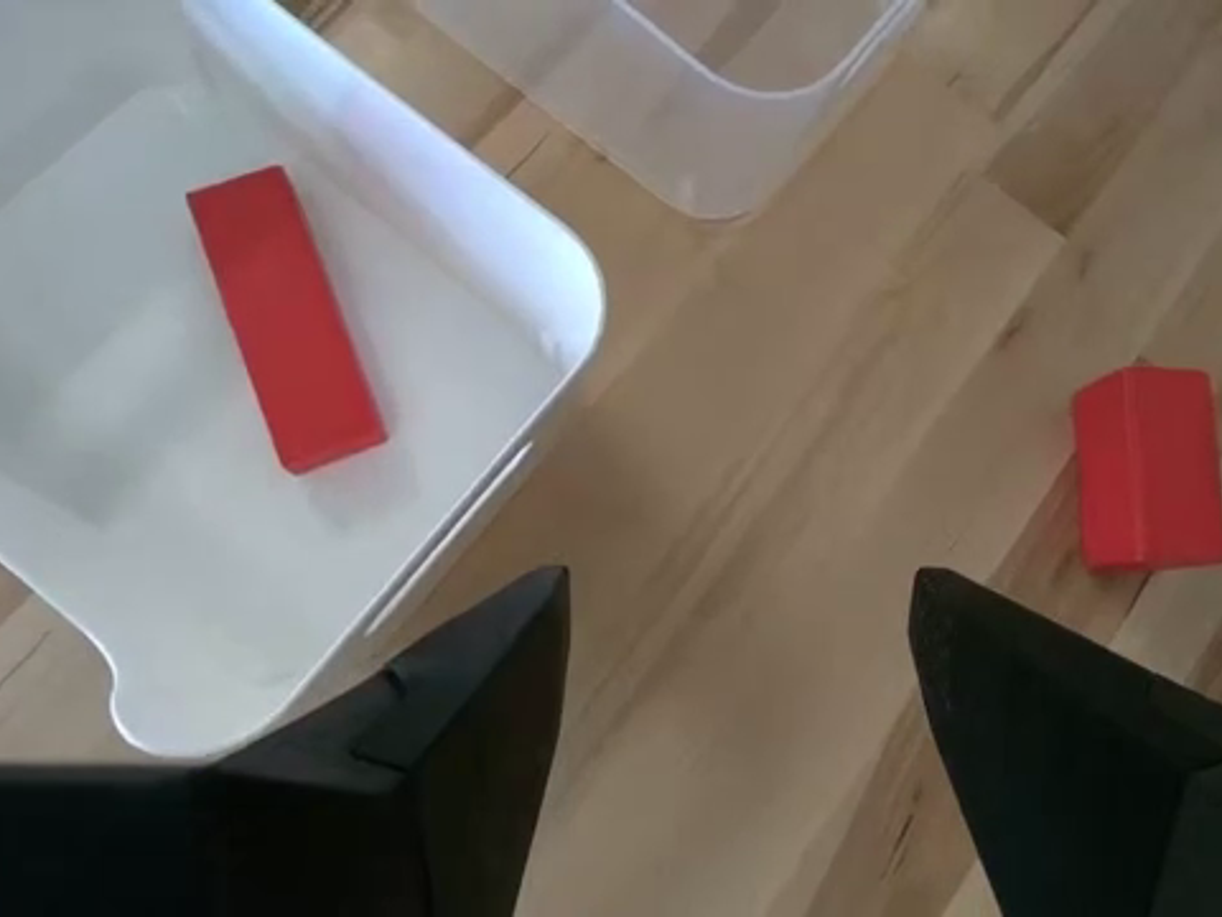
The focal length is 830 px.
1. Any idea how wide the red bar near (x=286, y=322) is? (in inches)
1.2 inches
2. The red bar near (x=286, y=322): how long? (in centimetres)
9.3 centimetres
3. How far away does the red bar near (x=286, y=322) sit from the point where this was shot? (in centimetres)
24.2 centimetres
